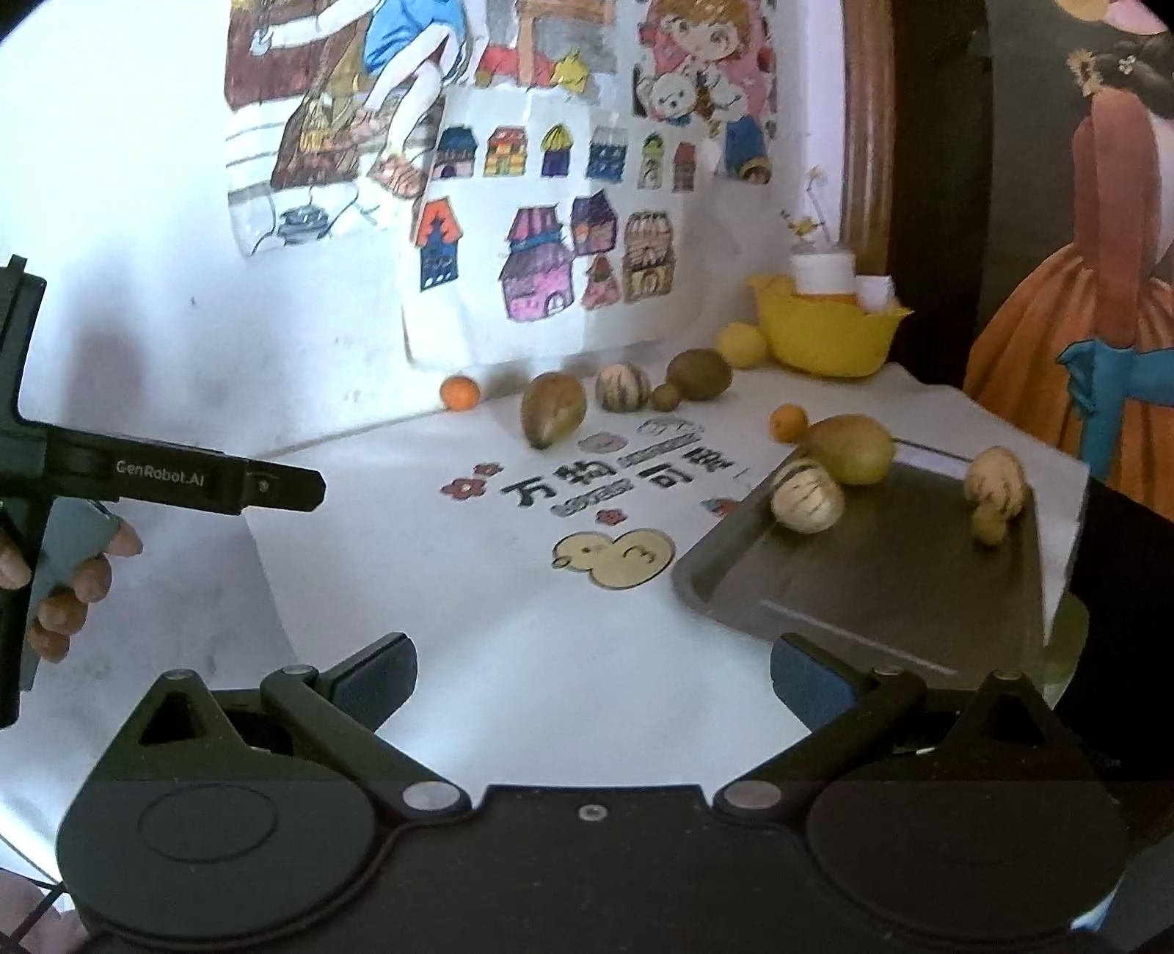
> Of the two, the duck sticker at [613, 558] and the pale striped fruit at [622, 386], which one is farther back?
The pale striped fruit
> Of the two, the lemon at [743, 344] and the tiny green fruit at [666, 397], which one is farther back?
The lemon
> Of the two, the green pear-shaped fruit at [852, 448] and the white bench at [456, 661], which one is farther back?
The green pear-shaped fruit
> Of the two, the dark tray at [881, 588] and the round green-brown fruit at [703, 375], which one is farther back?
The round green-brown fruit
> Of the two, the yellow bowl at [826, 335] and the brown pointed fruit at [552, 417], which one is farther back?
The yellow bowl
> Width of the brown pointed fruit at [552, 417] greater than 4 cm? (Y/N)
Y
